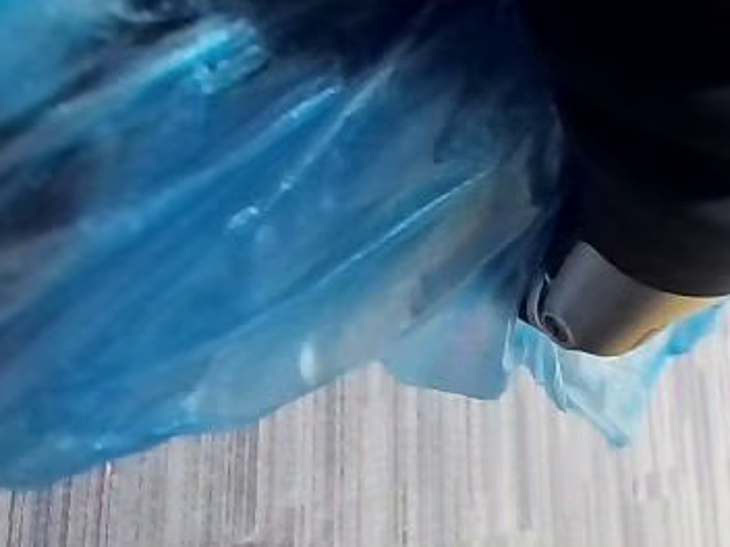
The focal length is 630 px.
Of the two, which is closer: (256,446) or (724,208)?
(724,208)

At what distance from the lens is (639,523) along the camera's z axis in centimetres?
110.3

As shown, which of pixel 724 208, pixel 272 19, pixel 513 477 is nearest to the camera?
pixel 724 208

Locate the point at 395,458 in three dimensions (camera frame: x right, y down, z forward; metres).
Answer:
(0.041, 0.236, 0.821)

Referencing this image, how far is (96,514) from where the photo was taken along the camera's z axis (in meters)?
0.62

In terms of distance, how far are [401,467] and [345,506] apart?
0.09 m

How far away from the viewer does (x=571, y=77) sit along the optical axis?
6.1cm

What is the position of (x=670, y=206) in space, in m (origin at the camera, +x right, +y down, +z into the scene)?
(0.034, -0.007, 0.065)

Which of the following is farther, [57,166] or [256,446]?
[256,446]

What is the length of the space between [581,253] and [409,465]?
79.3cm

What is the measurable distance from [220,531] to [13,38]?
0.67 meters

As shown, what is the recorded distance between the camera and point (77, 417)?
109mm

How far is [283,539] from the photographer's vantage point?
0.73 metres

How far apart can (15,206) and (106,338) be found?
22mm

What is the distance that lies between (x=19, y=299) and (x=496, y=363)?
0.08 meters

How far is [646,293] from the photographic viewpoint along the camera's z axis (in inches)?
3.11

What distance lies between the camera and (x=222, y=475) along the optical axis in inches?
27.08

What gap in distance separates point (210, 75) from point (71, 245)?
3.1cm

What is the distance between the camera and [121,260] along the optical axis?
0.10 m

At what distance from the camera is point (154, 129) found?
9.1 centimetres

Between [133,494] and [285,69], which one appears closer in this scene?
[285,69]

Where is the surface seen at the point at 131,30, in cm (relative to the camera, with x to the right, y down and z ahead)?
(-3.0, -3.2, 8.8)

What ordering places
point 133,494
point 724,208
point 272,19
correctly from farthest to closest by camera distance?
1. point 133,494
2. point 272,19
3. point 724,208
